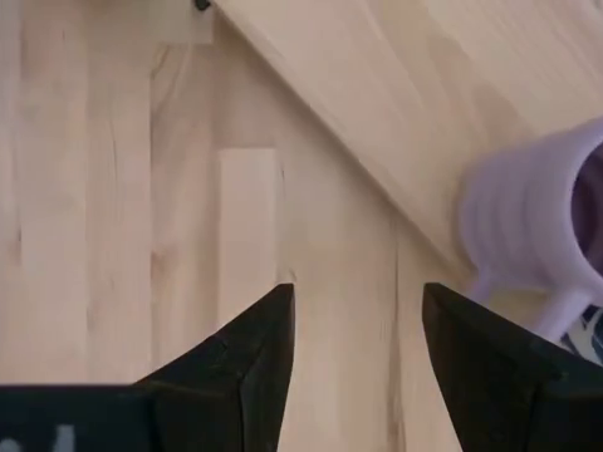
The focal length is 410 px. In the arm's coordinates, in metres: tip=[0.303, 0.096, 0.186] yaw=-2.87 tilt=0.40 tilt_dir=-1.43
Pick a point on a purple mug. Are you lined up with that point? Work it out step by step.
Purple mug: at (594, 211)
Going straight down, the gripper lands at: (324, 263)
Gap right in the picture ~ 0.156 m
Gap up in the picture ~ 0.033 m
Picture right, in the arm's axes = (cos(yaw), sin(yaw)) = (cos(-2.87), sin(-2.87)) = (-0.963, -0.268)
Picture up, in the arm's axes = (-sin(yaw), cos(yaw)) = (0.268, -0.963)
Move = gap right * picture right + gap up * picture up = 0.156 * (-0.963, -0.268) + 0.033 * (0.268, -0.963) = (-0.141, -0.074) m
Target = tip + move = (0.303, 0.096) + (-0.141, -0.074) = (0.162, 0.022) m
Length of the move = sqrt((-0.141)**2 + (-0.074)**2) = 0.159 m
Lined up (within 0.02 m)? 0.159 >= 0.02, so no
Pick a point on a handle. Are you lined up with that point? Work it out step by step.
Handle: at (569, 301)
Going straight down, the gripper lands at: (324, 263)
Gap right in the picture ~ 0.097 m
Gap up in the picture ~ -0.010 m
Picture right, in the arm's axes = (cos(yaw), sin(yaw)) = (cos(-2.87), sin(-2.87)) = (-0.963, -0.268)
Picture up, in the arm's axes = (-sin(yaw), cos(yaw)) = (0.268, -0.963)
Move = gap right * picture right + gap up * picture up = 0.097 * (-0.963, -0.268) + (-0.010) * (0.268, -0.963) = (-0.096, -0.016) m
Target = tip + move = (0.303, 0.096) + (-0.096, -0.016) = (0.207, 0.080) m
Length of the move = sqrt((-0.096)**2 + (-0.016)**2) = 0.097 m
Lined up (within 0.02 m)? 0.097 >= 0.02, so no
